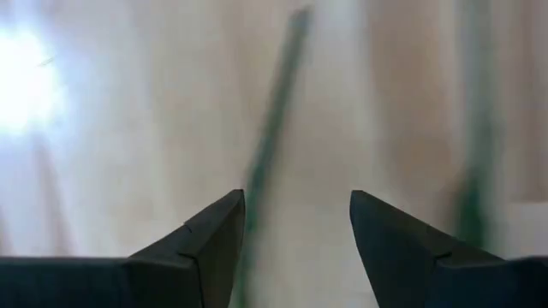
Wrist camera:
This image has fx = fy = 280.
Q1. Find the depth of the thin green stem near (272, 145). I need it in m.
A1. Depth: 0.174 meters.

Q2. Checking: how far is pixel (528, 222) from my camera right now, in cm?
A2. Depth: 15.3 centimeters.

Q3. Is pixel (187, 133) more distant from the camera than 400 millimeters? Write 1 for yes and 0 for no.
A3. 0

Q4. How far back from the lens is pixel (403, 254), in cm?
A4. Around 7.0 centimeters.

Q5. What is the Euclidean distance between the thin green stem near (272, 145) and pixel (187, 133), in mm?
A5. Somewhere around 57 millimeters.

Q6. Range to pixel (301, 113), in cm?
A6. Roughly 16.8 centimeters from the viewpoint.

